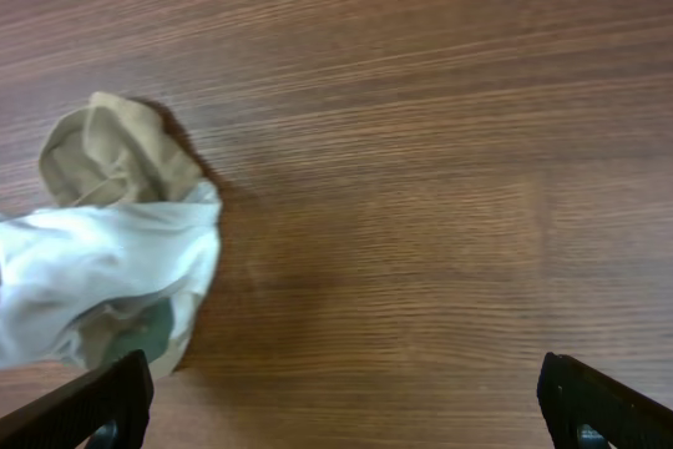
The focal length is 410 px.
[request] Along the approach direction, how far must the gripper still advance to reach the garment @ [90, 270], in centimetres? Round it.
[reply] 11 cm.
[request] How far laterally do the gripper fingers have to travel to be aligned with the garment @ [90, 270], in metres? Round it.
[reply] 0.14 m to the left.
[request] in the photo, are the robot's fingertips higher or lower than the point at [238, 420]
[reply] Higher.
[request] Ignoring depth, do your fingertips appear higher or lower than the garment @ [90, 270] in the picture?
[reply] Lower.
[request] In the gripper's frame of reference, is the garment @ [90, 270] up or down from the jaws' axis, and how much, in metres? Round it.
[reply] 0.04 m down.
